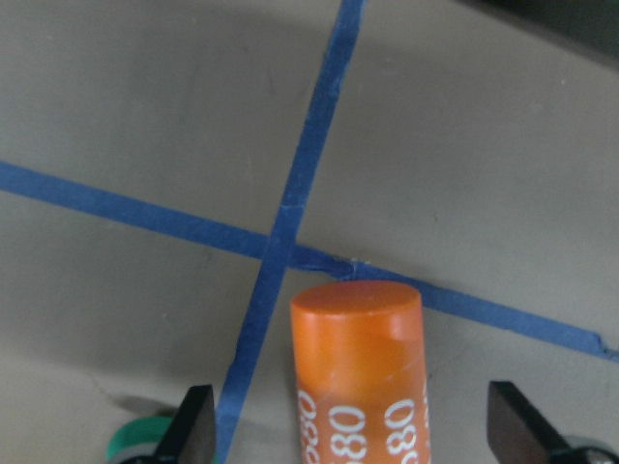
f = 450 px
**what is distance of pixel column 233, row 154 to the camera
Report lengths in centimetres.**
17.4 cm.

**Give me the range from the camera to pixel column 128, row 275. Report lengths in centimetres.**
17.3 cm.

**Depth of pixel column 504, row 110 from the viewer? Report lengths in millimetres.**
184 mm.

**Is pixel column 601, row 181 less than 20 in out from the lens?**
Yes.

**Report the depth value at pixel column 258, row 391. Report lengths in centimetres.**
18.3 cm.

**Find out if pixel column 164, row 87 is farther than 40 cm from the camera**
No.

